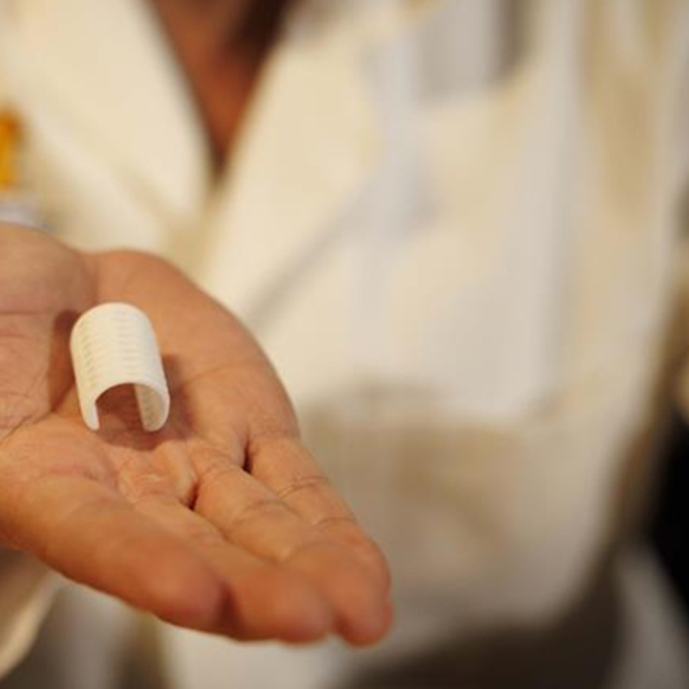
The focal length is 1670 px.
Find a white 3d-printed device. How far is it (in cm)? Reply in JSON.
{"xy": [118, 361], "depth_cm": 31.5}
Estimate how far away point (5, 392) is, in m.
0.324
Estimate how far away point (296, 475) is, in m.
0.311
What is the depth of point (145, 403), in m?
0.326
